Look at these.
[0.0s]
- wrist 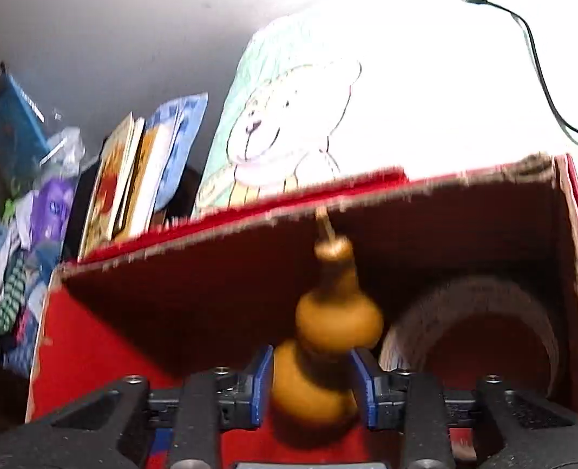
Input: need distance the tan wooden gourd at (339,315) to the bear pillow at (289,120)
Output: about 279 millimeters
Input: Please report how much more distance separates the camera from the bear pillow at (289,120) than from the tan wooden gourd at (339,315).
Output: about 240 millimeters
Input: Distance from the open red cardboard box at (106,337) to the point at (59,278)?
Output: about 57 millimeters
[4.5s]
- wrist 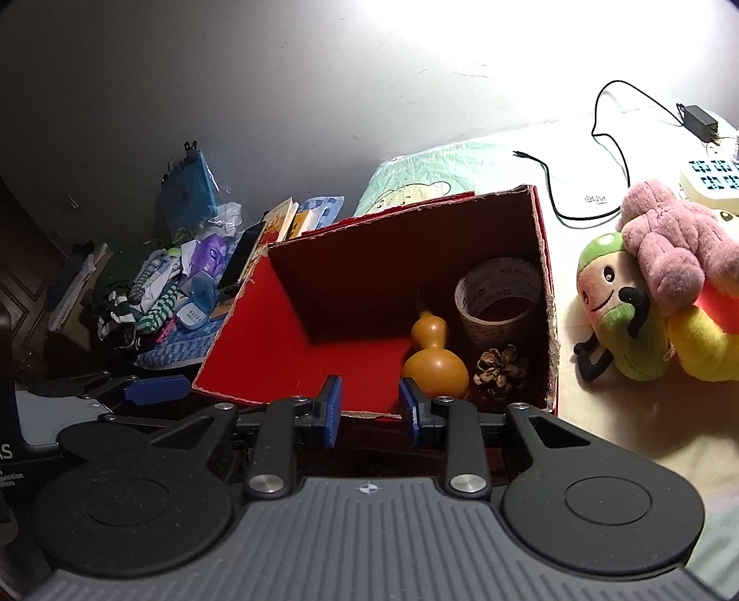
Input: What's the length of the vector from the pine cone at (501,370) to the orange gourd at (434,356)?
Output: about 57 millimeters
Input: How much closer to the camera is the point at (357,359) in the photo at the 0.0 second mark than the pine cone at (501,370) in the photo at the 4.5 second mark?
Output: 130 millimeters
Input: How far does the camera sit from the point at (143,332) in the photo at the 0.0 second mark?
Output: about 299 millimeters
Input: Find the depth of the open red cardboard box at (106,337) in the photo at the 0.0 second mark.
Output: about 271 millimeters
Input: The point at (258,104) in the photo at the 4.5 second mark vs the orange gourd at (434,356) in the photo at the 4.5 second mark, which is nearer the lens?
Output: the orange gourd at (434,356) in the photo at the 4.5 second mark
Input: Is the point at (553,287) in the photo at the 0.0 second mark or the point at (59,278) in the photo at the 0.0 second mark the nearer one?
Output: the point at (553,287) in the photo at the 0.0 second mark
